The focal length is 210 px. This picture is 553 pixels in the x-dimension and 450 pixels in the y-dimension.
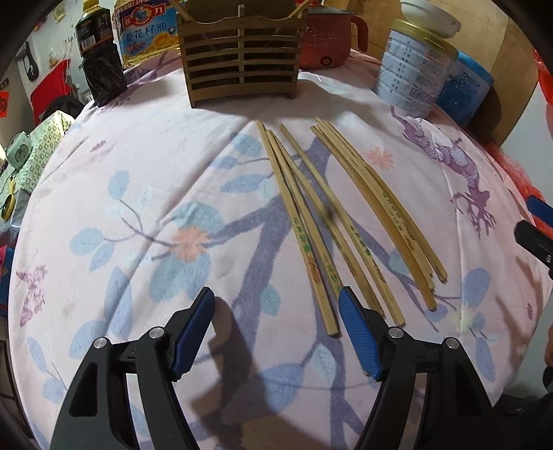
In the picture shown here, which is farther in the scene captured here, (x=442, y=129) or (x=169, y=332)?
(x=442, y=129)

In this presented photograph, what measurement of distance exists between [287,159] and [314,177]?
2.9 centimetres

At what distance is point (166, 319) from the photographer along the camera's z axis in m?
0.111

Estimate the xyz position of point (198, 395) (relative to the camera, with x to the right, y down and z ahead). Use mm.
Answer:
(-46, 92, 91)

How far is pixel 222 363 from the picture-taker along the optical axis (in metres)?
0.103

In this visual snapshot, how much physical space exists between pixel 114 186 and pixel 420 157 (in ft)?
1.149

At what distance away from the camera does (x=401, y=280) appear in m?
0.136

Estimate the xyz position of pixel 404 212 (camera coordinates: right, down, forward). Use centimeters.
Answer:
(11.1, -2.1, 16.2)

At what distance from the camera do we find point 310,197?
6.41 inches

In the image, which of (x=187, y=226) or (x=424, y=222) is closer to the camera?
(x=187, y=226)

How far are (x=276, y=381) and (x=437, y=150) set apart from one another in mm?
346

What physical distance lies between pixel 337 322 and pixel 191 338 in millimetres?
85

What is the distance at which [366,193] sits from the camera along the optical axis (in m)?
0.170

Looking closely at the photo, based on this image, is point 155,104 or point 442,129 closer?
point 155,104

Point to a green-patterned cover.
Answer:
(45,142)

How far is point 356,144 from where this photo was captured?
0.206 meters

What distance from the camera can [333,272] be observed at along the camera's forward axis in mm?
133

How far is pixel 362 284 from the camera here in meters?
0.132
